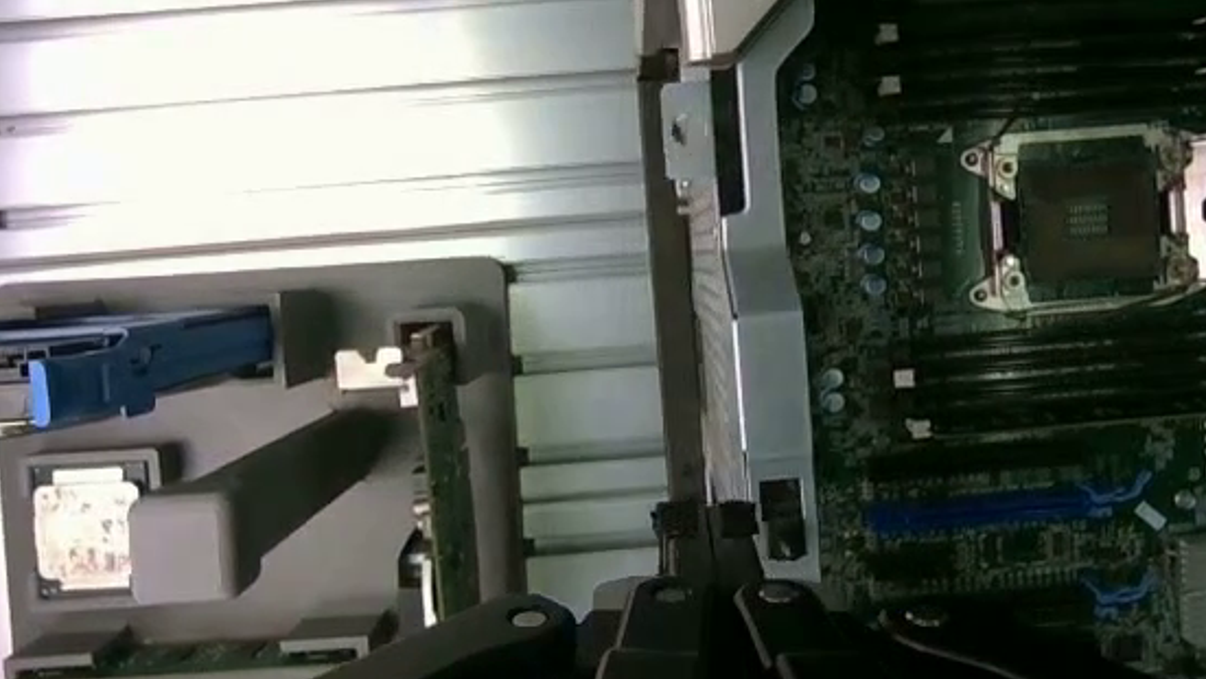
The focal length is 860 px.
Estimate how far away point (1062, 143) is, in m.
0.353
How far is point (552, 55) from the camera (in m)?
0.368
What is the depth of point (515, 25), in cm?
36.7
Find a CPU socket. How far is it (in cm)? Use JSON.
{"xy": [1084, 226], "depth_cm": 35.4}
